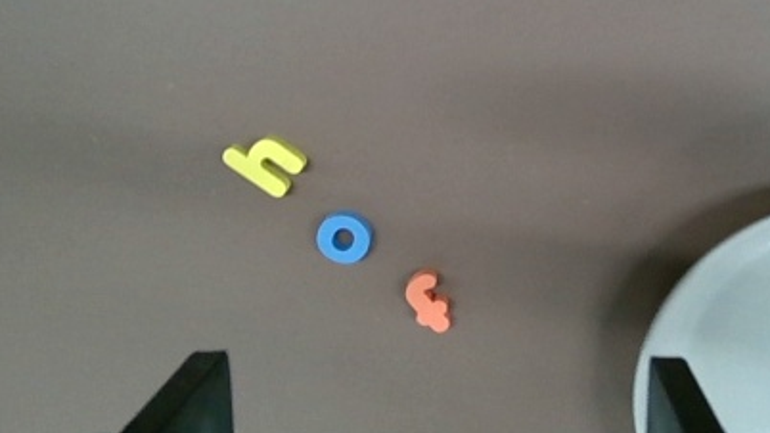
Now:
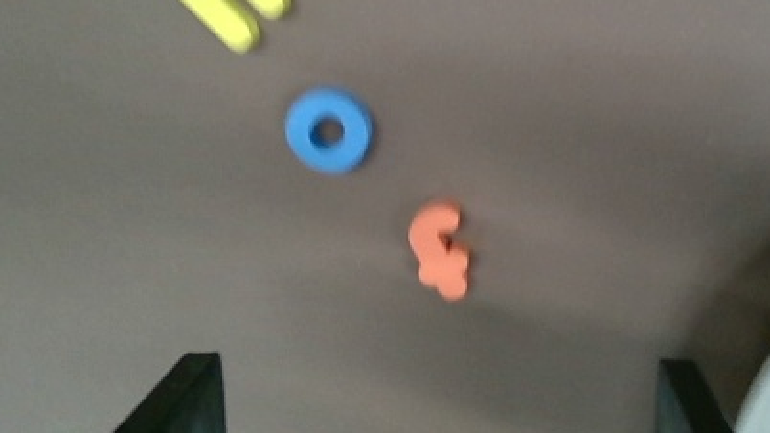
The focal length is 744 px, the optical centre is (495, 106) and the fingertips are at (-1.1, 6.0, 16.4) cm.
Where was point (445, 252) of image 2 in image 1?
[431, 302]
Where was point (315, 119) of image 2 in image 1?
[333, 232]
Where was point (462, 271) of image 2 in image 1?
[444, 312]
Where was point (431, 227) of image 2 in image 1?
[420, 287]
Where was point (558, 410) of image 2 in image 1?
[525, 395]
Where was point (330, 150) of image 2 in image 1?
[346, 249]
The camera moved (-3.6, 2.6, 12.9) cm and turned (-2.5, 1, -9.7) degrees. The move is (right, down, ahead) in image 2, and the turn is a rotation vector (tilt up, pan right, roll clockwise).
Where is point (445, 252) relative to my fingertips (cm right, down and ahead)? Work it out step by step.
In image 1: (431, 302)
Lens distortion: small
Corrected for the turn = (431, 302) rotated by (2.5, -1, 9.7) degrees = (390, 254)
Disparity in x = 390 - 445 = -55 px
Pixels from centre = 390 - 495 = -105 px
Depth = (focal length · move right - pixels from centre · move ahead) / disparity = (744 · (-3.6) - (-105) · 12.9) / (-55) = (-2678.4 - (-1354.5)) / (-55) = -1323.9 / (-55) = 24.1 cm
Right of the camera = (x - centre x) · depth / focal length = (445 - 495) · 24.1 / 744 = -1.6 cm
Down from the camera = (y - centre y) · depth / focal length = (252 - 106) · 24.1 / 744 = 4.7 cm
From the fingertips = (right, down, depth) - fingertips = (-1.6, 4.7, 24.1) - (-1.1, 6.0, 16.4) = (-0.5, -1.3, 7.7) cm
If I closed now, would that point be between the fingertips? no
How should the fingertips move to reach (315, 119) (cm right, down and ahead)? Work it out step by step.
In image 1: (333, 232)
Lens distortion: small
Corrected for the turn = (333, 232) rotated by (2.5, -1, 9.7) degrees = (304, 169)
Disparity in y = 169 - 119 = 50 px
Pixels from centre = 169 - 106 = 63 px
Depth = (focal length · move down - pixels from centre · move ahead) / disparity = (744 · 2.6 - 63 · 12.9) / 50 = (1934.4 - 812.7) / 50 = 1121.7 / 50 = 22.4 cm
Right of the camera = (x - centre x) · depth / focal length = (315 - 495) · 22.4 / 744 = -5.4 cm
Down from the camera = (y - centre y) · depth / focal length = (119 - 106) · 22.4 / 744 = 0.4 cm
From the fingertips = (right, down, depth) - fingertips = (-5.4, 0.4, 22.4) - (-1.1, 6.0, 16.4) = (-4.3, -5.6, 6.0) cm
If I closed now, would that point be between the fingertips? no
